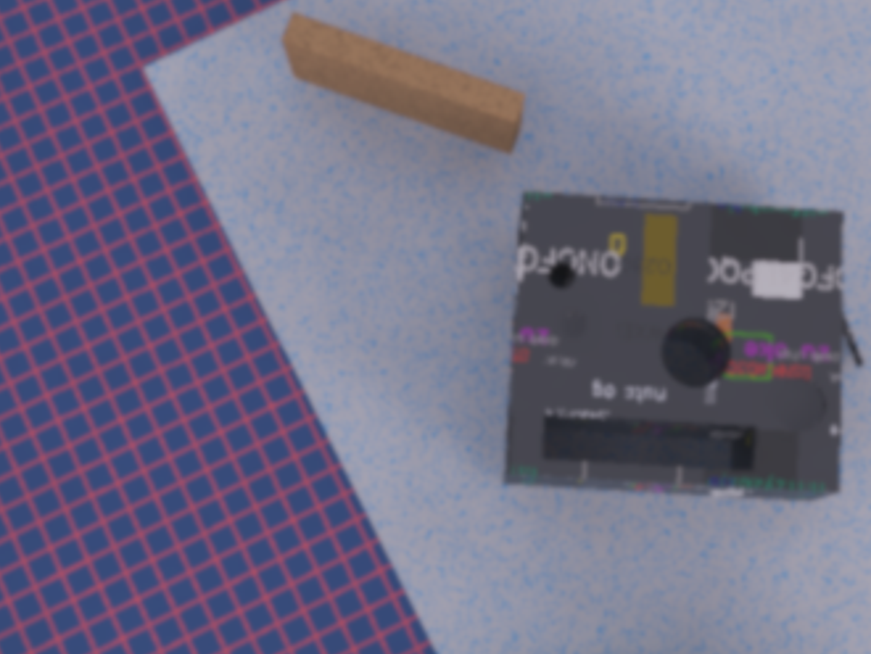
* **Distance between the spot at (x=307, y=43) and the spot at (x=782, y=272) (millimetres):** 266 mm
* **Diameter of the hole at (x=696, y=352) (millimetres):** 35 mm
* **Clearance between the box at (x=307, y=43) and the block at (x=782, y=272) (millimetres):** 38 mm
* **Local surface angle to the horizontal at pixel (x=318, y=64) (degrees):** 89 deg
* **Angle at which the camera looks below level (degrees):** 81 deg
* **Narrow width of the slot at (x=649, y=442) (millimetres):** 21 mm
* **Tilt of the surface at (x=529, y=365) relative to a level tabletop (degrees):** 0 deg
